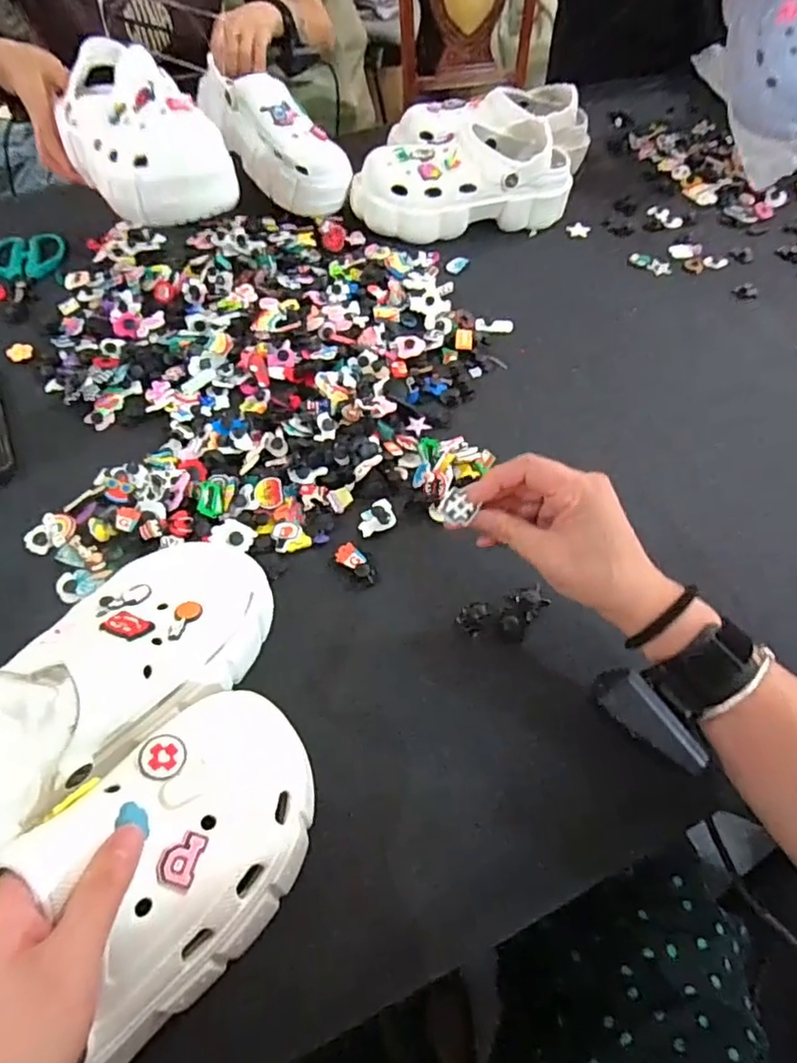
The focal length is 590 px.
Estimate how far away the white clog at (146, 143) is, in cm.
60.3
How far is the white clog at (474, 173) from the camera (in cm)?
74.3
